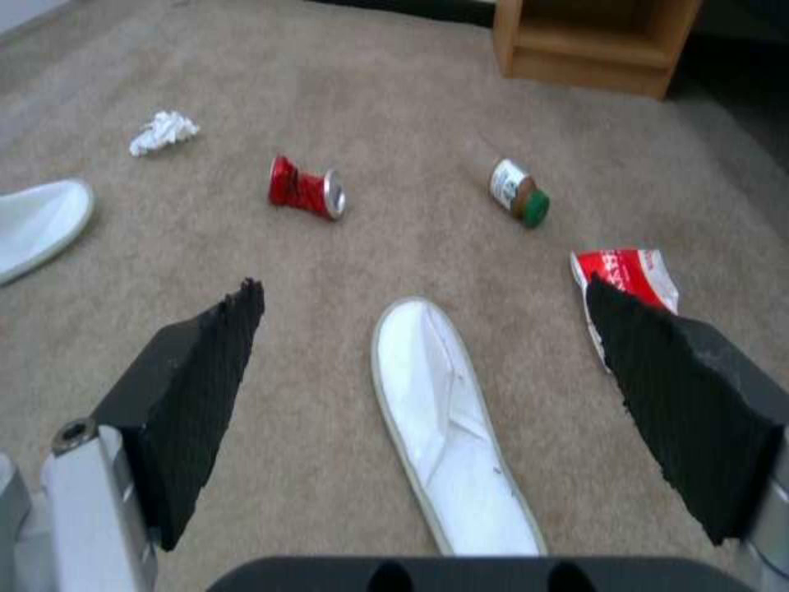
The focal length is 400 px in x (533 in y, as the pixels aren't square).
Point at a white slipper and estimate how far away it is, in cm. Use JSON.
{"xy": [477, 515], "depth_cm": 34.5}
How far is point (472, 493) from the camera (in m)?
0.36
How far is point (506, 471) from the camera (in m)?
0.38
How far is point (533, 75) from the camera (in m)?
0.99
